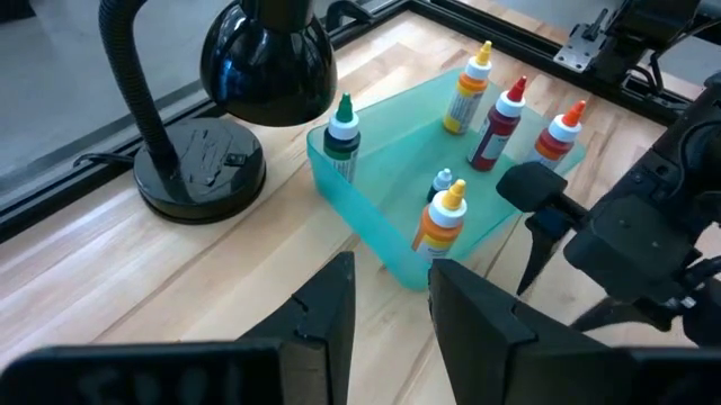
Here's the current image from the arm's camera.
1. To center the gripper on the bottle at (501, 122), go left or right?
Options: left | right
right
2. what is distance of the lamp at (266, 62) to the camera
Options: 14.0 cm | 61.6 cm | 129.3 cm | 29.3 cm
29.3 cm
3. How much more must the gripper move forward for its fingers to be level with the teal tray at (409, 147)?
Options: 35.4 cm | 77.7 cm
35.4 cm
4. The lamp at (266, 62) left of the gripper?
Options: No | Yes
Yes
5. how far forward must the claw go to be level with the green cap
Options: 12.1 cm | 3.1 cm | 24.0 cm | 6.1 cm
24.0 cm
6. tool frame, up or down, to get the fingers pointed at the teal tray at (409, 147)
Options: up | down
down
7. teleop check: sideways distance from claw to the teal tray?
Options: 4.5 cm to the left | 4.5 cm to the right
4.5 cm to the right
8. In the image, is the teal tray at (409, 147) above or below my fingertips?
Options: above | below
above
